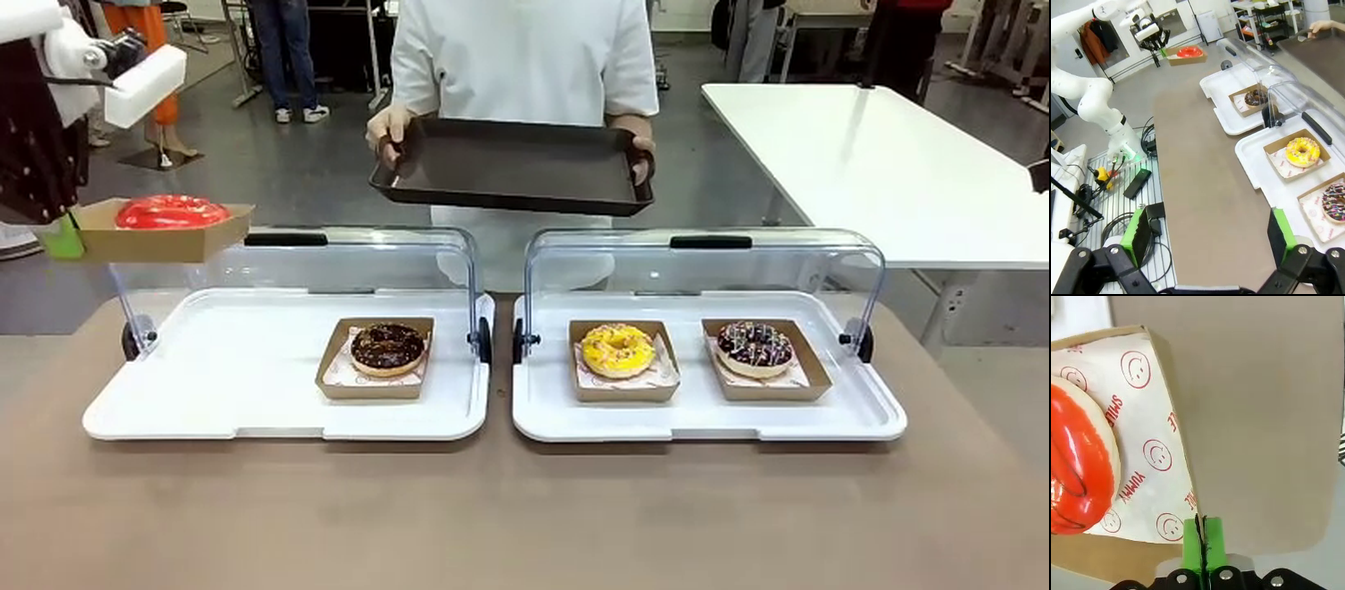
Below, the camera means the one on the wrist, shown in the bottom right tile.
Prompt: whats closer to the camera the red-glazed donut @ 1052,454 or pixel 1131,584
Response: It looks like pixel 1131,584 is nearer.

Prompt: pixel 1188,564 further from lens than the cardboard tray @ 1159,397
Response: nope

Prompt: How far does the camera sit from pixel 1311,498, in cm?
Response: Pixel 1311,498 sits about 45.0 cm away.

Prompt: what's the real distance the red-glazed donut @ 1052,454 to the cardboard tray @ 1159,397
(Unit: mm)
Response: roughly 58 mm

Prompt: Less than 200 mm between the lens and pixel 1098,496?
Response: yep

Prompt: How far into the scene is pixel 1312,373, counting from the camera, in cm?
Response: 37.3 cm or so.

